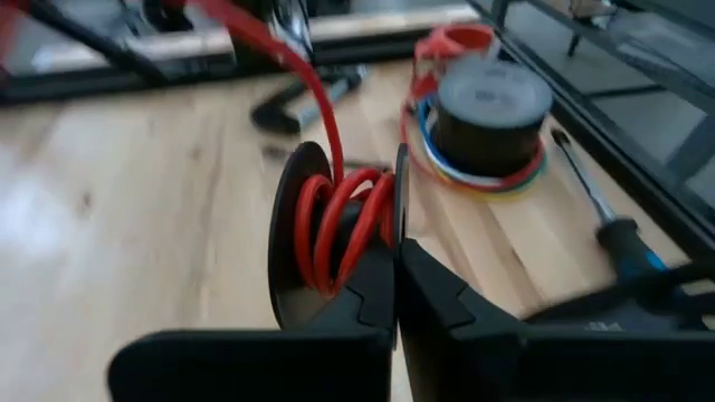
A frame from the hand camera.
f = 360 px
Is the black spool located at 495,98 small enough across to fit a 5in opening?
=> yes
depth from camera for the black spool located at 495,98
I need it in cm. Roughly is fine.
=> 35cm or so.
